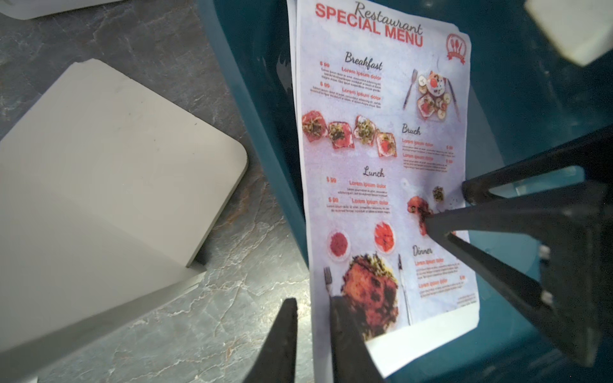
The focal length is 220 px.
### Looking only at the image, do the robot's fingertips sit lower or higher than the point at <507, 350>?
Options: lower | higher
higher

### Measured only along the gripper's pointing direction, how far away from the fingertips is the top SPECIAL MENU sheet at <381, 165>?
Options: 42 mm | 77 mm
77 mm

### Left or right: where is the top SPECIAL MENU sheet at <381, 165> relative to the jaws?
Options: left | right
right

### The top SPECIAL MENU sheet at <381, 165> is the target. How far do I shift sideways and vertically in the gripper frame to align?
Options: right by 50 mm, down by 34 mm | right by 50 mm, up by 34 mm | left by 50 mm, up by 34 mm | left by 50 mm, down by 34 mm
right by 50 mm, up by 34 mm

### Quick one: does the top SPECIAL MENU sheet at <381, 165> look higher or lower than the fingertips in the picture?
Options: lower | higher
higher

